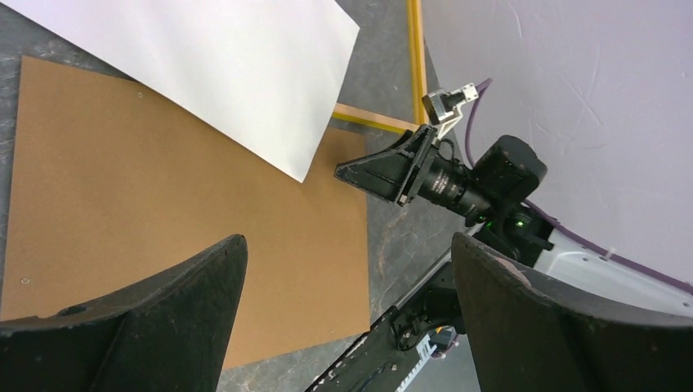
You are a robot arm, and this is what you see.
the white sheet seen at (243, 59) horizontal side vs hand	Left.
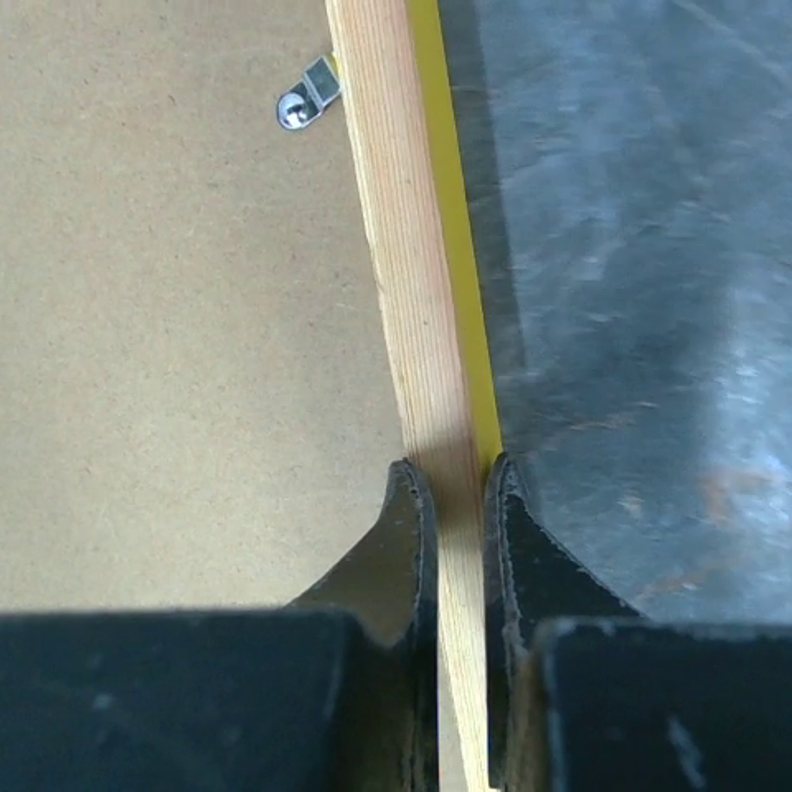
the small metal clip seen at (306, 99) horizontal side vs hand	Left.
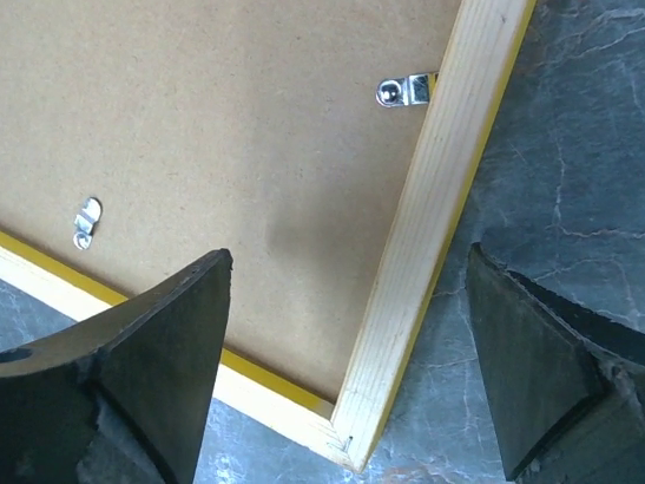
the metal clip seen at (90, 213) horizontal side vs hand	Left.
